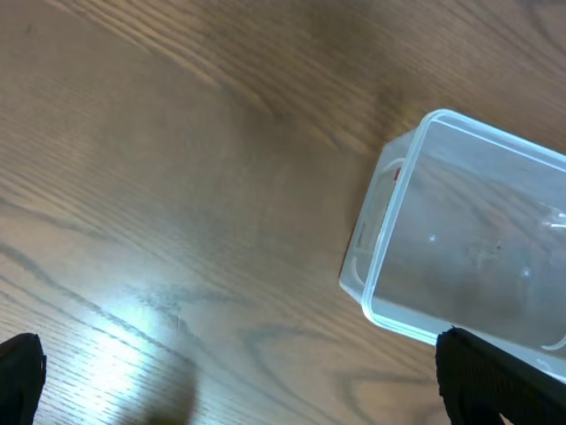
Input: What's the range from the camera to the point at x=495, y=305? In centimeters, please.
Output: 44.3 centimeters.
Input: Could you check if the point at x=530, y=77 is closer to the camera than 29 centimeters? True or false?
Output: False.
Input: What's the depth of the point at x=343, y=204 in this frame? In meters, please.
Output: 0.408 meters.
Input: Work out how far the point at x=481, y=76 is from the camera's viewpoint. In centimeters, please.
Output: 44.0 centimeters.
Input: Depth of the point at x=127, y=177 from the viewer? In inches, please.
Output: 14.3 inches.
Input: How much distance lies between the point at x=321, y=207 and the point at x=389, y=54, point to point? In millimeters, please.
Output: 179 millimeters.
